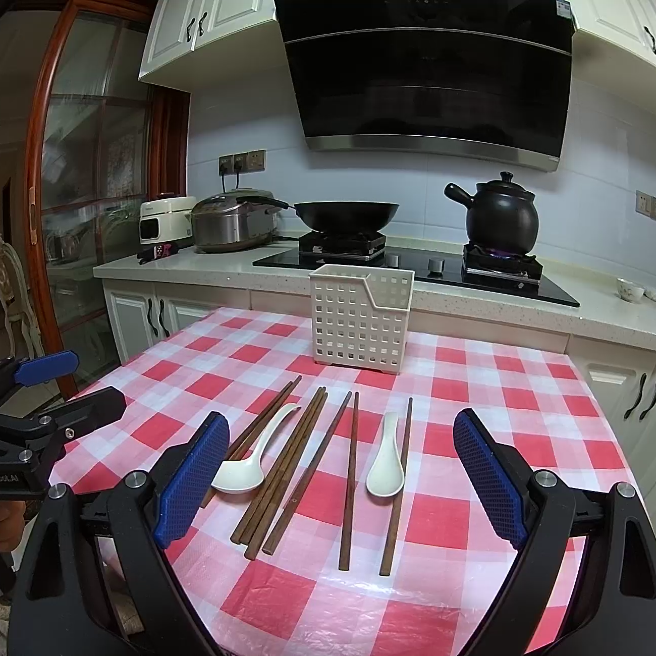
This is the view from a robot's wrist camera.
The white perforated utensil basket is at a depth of 44.4 cm.
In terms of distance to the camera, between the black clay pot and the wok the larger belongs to the wok.
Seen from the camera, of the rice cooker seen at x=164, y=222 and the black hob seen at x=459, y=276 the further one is the rice cooker.
